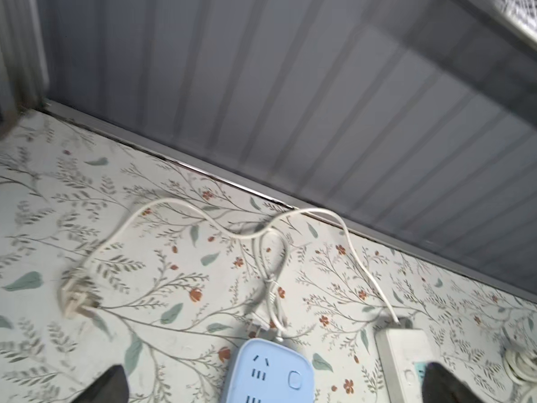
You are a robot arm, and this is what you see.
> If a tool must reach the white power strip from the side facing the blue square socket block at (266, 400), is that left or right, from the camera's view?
Left
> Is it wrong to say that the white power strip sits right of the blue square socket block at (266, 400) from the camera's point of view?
No
